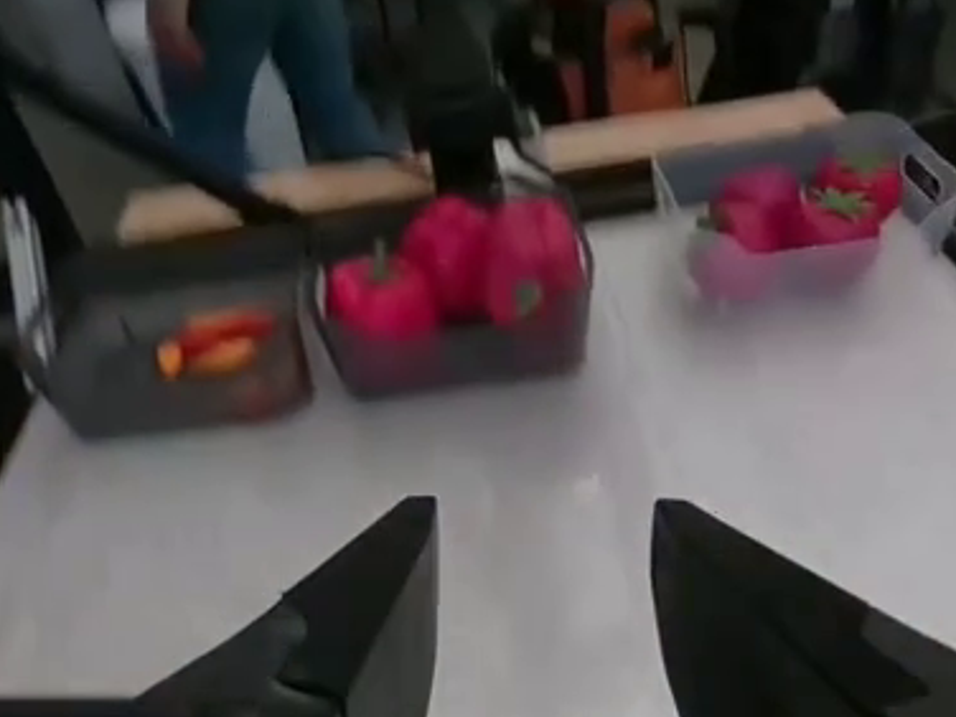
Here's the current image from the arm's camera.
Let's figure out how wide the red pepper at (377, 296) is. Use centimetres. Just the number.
6.3
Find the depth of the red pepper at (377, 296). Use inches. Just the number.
21.7
